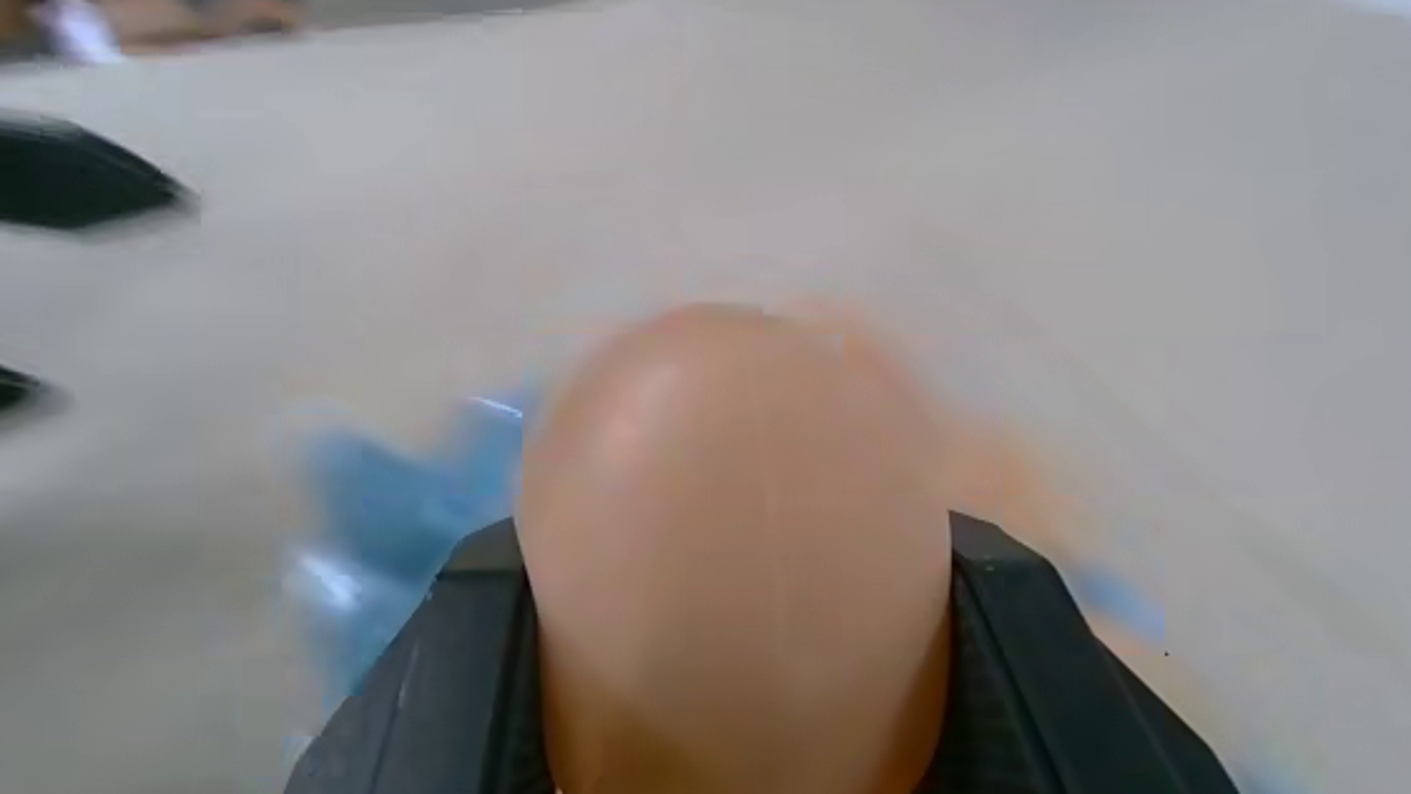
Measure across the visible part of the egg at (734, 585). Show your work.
Actual size ≈ 3.1 cm
Edges: (533, 585), (947, 585)
Size in pixels = 947 − 533 = 414 px
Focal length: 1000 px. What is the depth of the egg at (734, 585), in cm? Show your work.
Distance from the camera = focal length × actual size ÷ size in pixels = 1000 × 3.1 ÷ 414 = 7.5 cm
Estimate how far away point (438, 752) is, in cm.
6.2
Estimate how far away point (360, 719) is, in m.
0.065
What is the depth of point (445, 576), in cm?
7.7
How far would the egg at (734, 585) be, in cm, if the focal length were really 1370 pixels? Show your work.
Distance from the camera = focal length × actual size ÷ size in pixels = 1370 × 3.1 ÷ 414 = 10.3 cm
